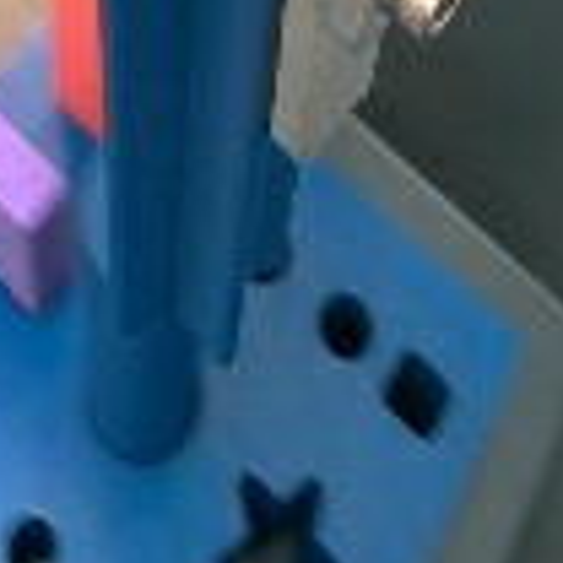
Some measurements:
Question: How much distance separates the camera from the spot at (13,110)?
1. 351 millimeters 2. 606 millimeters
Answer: 1

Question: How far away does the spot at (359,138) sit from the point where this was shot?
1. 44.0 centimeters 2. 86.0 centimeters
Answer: 1

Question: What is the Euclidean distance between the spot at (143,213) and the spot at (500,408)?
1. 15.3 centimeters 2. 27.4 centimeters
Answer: 2

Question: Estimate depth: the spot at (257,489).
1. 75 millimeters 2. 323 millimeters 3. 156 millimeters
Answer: 2

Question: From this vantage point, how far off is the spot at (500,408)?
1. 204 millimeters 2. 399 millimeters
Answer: 2

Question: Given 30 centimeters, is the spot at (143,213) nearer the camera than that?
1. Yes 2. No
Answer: 1

